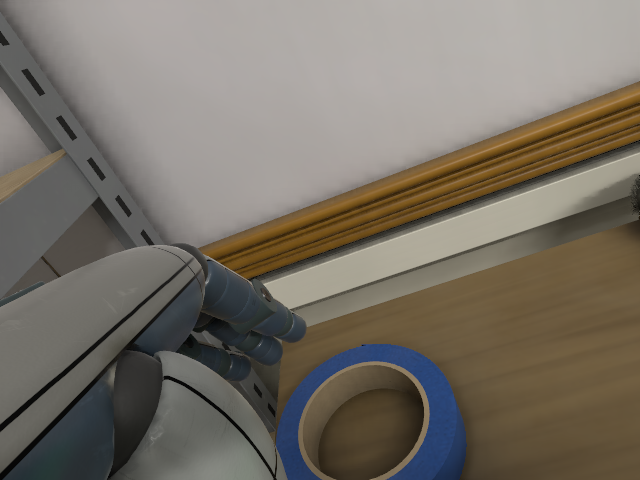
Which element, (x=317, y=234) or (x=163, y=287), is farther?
(x=317, y=234)

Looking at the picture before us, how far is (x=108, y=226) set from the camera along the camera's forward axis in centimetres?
41.5

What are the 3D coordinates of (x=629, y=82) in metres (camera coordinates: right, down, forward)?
(0.274, -0.139, 0.383)

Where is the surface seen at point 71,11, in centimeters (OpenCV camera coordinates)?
(-19.7, -18.2, 34.4)

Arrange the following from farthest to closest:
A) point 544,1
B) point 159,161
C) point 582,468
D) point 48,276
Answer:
point 48,276 → point 159,161 → point 544,1 → point 582,468

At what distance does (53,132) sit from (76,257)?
0.177 meters

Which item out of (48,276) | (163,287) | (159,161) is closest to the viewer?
(163,287)

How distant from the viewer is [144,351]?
8.6 cm

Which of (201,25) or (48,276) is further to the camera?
(48,276)

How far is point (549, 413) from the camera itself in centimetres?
24.3

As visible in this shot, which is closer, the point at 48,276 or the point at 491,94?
the point at 491,94

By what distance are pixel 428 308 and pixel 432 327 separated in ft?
0.069

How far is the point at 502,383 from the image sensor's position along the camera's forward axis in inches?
10.59

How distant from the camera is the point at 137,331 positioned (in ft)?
0.272

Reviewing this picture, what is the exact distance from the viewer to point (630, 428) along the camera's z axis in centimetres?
22.2

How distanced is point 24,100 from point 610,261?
0.470 meters

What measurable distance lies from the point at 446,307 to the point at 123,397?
299 millimetres

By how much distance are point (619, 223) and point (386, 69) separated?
0.303 metres

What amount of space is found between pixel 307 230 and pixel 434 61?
192mm

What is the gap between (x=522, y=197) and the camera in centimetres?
41.5

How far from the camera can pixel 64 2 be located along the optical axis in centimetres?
34.1

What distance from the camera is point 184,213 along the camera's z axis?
1.443 feet

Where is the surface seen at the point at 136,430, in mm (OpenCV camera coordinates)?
(-30, 32, 72)
